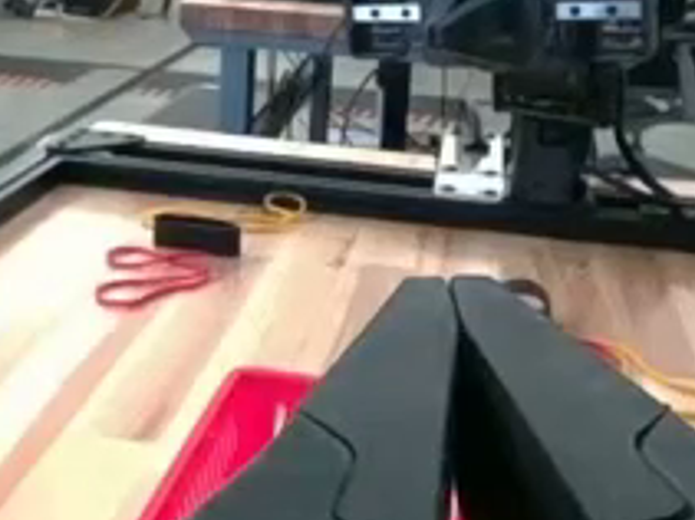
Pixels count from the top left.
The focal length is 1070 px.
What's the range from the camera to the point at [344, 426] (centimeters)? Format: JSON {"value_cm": 7.3}
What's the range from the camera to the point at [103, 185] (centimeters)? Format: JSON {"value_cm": 80.6}
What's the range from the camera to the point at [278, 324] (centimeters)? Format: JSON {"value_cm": 60.7}
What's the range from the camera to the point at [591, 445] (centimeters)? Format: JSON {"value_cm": 7.1}
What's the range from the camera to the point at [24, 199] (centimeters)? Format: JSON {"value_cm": 74.7}
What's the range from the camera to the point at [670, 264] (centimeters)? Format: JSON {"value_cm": 73.0}
